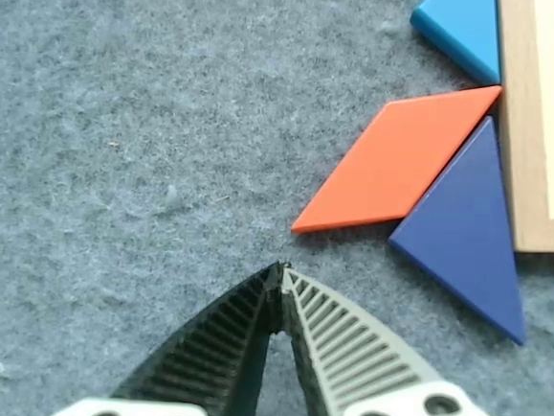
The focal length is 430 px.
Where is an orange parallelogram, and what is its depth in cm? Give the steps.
Position in the image: (402, 164)
Edges: (362, 132), (429, 184)
Apparent size = √((429 - 362)² + (184 - 132)²) = 85 px
Physical size ≈ 2.5 cm
Distance = focal length × physical size / apparent size = 430 × 2.5 / 85 = 12.6 cm
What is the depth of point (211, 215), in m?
0.14
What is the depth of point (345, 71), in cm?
14.0
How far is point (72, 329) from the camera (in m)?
0.14
